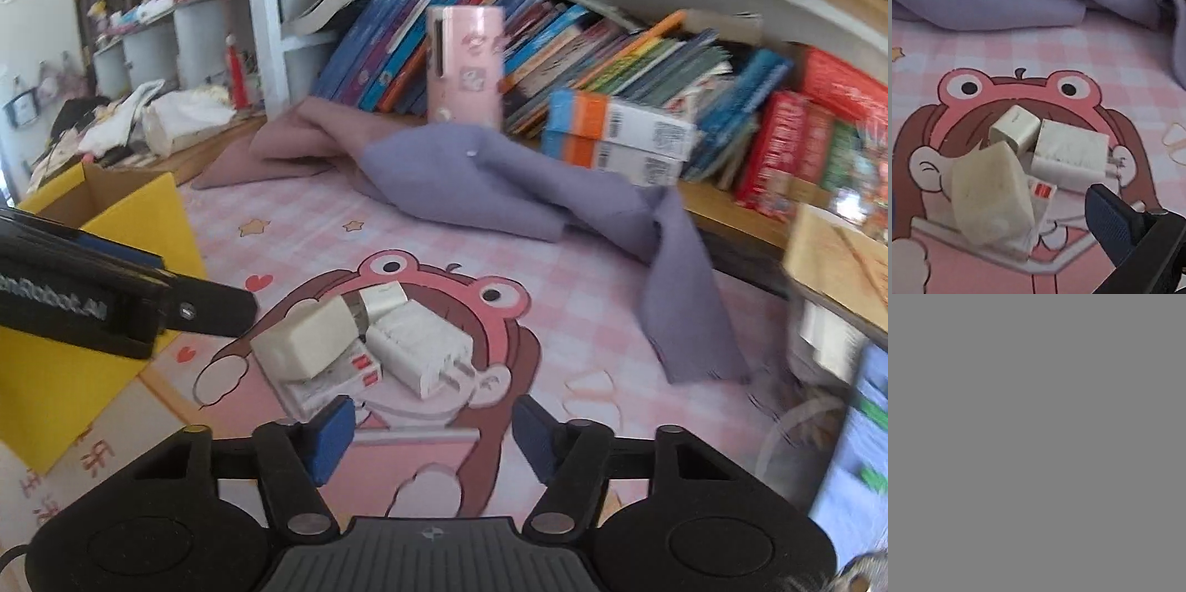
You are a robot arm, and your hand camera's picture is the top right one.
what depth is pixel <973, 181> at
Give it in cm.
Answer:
About 23.3 cm from the camera.
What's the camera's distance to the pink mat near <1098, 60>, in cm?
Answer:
Looks like 37.9 cm.
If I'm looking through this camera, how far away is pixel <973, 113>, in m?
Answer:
It's 0.312 m away.
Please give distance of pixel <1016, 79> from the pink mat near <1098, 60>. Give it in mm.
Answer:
roughly 89 mm
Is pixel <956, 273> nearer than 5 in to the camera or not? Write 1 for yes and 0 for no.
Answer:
0
